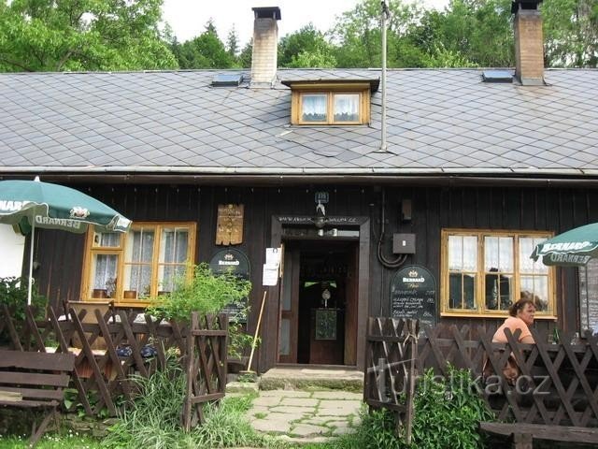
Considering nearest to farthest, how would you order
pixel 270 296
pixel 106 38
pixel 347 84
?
pixel 270 296 → pixel 347 84 → pixel 106 38

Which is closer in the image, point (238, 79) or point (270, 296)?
point (270, 296)

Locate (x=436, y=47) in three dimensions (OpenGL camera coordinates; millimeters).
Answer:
(6535, 8396, -30344)

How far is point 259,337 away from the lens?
9562mm

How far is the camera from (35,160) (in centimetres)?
1041

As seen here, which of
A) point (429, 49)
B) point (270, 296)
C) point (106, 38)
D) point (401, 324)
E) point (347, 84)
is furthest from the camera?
point (429, 49)

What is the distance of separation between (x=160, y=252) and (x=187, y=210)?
78cm

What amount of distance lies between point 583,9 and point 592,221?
25083 millimetres

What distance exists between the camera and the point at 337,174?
9477 millimetres

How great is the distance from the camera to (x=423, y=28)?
3419 centimetres

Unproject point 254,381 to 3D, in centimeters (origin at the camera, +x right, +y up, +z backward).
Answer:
(-62, -220, -900)

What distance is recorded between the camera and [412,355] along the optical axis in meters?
5.48

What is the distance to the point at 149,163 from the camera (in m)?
10.0

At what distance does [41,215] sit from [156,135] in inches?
183

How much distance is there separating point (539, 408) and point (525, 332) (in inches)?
34.2

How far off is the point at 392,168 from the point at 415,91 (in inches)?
169

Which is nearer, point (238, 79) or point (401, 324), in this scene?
point (401, 324)

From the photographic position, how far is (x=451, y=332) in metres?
5.94

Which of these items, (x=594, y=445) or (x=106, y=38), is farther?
(x=106, y=38)

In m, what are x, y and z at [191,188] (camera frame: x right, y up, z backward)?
(-1.69, 0.56, -10.02)

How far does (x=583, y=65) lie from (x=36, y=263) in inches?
1061

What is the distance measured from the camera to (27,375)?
625 cm

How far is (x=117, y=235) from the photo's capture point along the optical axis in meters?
10.1
